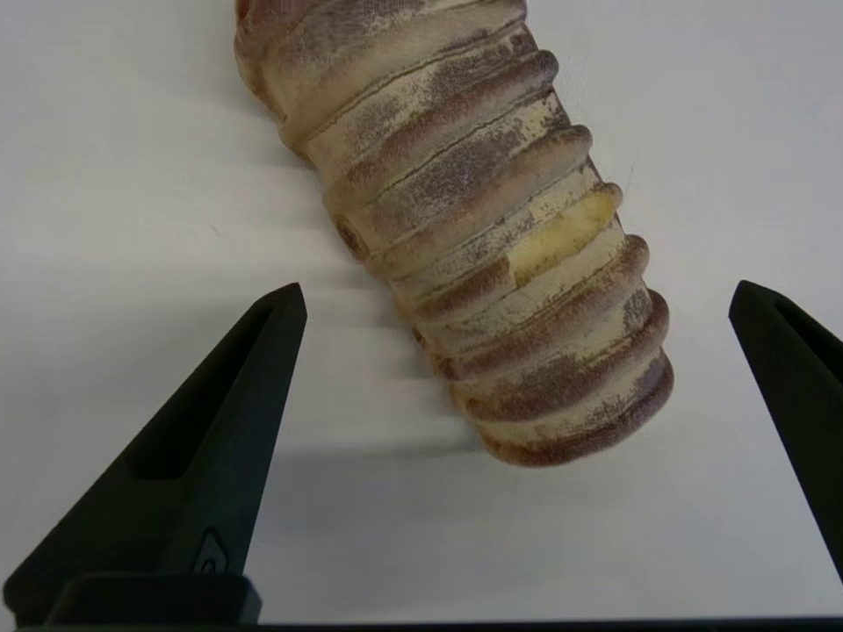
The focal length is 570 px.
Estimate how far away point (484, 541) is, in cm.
17.5
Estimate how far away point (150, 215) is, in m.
0.14
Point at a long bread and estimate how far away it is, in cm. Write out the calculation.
Position in the image: (475, 238)
Edges: (361, 263), (580, 125)
Size in the image = √((580 − 361)² + (263 − 125)²) = 259 px
True size ≈ 6.2 cm
Distance = focal length × true size ÷ size in the image = 570 × 6.2 ÷ 259 = 13.6 cm
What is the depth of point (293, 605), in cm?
15.4
